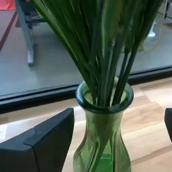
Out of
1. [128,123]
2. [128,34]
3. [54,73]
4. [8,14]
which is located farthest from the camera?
[8,14]

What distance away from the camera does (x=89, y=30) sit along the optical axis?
75 mm

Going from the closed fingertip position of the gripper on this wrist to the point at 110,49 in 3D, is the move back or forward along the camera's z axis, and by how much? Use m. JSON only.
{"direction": "back", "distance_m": 0.029}

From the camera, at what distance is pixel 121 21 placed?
0.071m

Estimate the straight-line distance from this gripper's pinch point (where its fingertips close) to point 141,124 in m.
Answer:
0.138

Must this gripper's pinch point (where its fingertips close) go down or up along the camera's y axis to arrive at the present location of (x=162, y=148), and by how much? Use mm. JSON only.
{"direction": "down", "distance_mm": 63}

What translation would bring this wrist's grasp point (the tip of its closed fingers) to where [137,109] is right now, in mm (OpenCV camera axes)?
(61, 19, 142)

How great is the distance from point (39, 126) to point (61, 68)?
1906 millimetres

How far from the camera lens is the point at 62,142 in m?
0.087

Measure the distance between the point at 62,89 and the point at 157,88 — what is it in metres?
0.181

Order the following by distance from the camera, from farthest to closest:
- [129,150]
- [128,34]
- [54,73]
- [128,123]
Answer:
[54,73], [128,123], [129,150], [128,34]

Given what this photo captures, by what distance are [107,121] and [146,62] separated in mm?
2070

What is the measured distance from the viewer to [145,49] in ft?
7.315

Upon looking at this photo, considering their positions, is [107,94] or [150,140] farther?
[150,140]

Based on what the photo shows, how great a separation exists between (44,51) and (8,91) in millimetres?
875

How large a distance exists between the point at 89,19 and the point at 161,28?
3.323m

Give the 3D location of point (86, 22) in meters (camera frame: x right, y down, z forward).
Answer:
(0.000, -0.030, 0.073)

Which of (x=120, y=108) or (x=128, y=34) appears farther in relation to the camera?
(x=120, y=108)

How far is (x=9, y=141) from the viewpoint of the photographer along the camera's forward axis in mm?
66

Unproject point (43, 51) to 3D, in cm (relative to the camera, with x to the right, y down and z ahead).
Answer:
(-60.5, -49.9, 233.2)

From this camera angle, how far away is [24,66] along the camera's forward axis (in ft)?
6.635

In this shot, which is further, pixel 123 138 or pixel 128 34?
pixel 123 138

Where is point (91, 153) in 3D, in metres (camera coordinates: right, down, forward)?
(0.005, 0.054, 0.123)

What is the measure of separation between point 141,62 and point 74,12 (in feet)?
6.850

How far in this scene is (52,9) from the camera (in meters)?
0.071

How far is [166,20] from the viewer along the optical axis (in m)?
3.404

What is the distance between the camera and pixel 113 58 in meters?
0.081
